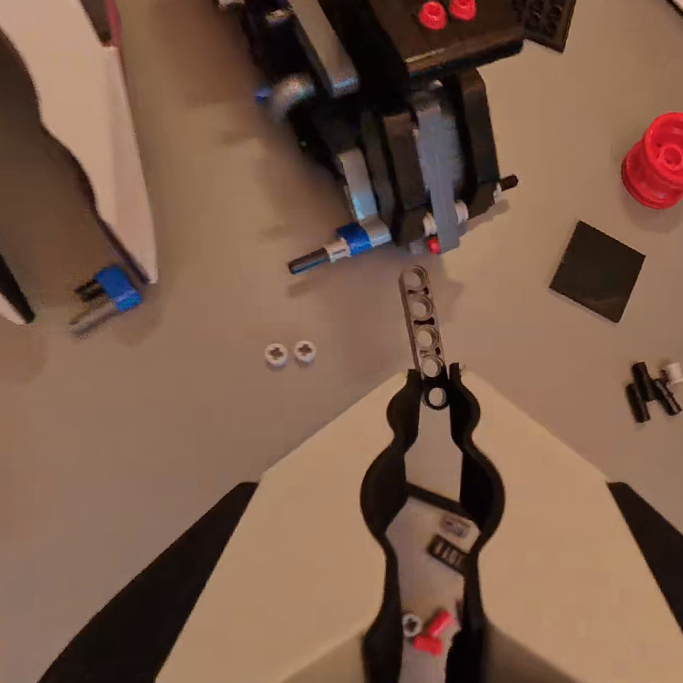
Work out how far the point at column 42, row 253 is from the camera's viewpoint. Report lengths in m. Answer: Approx. 0.220 m
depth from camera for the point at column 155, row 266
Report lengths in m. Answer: Approx. 0.198 m
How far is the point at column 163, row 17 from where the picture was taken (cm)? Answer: Approx. 25.0 cm
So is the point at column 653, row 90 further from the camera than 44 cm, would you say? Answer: No
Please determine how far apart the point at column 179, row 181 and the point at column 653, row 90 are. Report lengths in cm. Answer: Approx. 20.4 cm
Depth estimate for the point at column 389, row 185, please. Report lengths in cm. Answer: Approx. 19.3 cm
